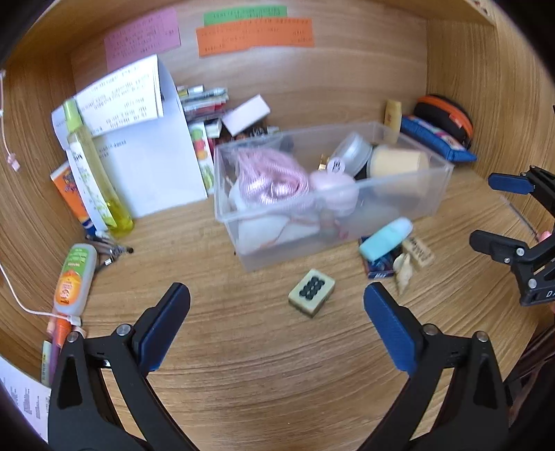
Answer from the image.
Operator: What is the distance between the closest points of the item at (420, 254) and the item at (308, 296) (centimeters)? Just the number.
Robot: 8.8
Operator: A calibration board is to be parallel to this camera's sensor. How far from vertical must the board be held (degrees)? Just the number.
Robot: 42
